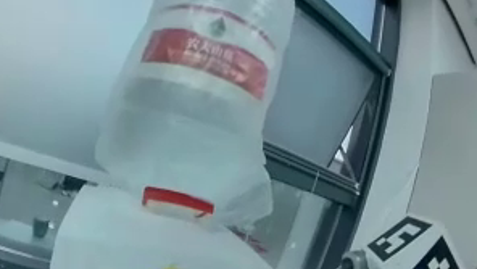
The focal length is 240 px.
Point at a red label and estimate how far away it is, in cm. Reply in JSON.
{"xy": [178, 47], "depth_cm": 31.8}
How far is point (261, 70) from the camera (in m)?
0.356
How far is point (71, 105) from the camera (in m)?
0.761
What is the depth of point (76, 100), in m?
0.765
